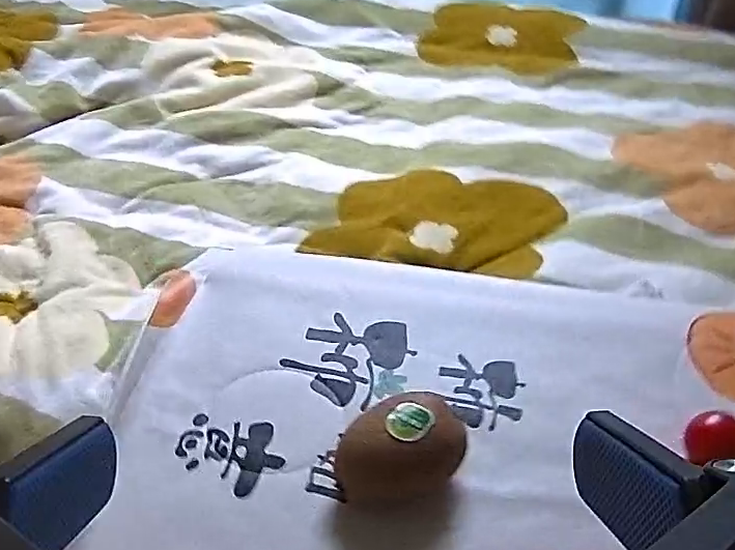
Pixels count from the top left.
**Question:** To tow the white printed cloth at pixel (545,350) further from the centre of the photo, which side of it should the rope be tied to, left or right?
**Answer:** Right.

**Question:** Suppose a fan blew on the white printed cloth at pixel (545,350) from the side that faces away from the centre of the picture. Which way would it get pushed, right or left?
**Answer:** Left.

